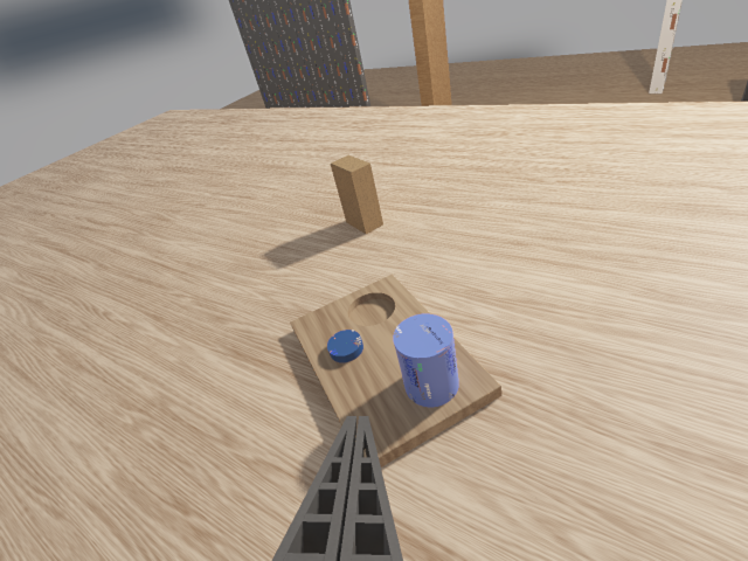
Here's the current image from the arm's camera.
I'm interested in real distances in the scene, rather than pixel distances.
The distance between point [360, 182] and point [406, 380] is 27.7 cm.
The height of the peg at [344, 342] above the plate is 0.9 cm.
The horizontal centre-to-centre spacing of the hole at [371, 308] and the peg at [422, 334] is 11.0 cm.
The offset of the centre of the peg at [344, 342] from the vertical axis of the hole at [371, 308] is 5.4 cm.
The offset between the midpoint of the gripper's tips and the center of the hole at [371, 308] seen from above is 22.2 cm.
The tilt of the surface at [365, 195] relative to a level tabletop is 90 deg.
